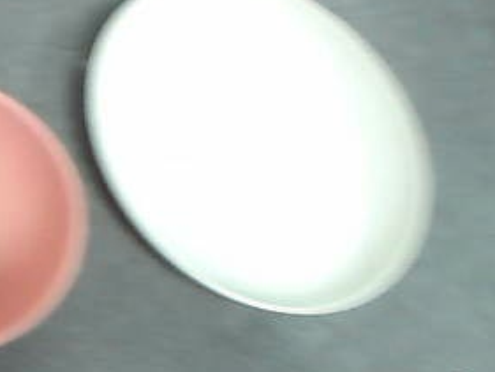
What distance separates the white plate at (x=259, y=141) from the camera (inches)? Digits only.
17.8

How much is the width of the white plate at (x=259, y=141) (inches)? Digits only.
8.2

